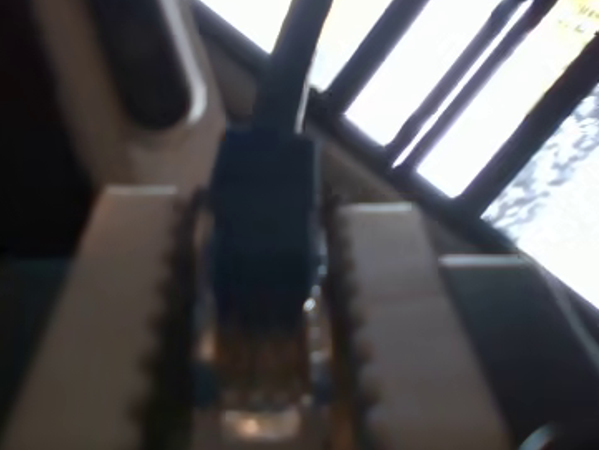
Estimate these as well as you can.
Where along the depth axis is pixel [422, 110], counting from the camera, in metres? The distance from the camera to pixel [422, 110] is 2.79 metres.
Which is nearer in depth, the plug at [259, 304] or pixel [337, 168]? Out of the plug at [259, 304] and pixel [337, 168], closest to the camera is the plug at [259, 304].
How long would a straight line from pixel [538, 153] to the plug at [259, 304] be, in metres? Measured point to point, pixel [538, 153] and the plug at [259, 304] are 2.87 metres apart.
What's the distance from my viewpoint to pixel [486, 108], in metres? The z-distance from the camera to pixel [486, 108] is 2.75 metres.
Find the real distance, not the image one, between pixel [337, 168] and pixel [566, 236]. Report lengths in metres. The vector from pixel [337, 168] to pixel [566, 236] has a length of 0.75 metres.
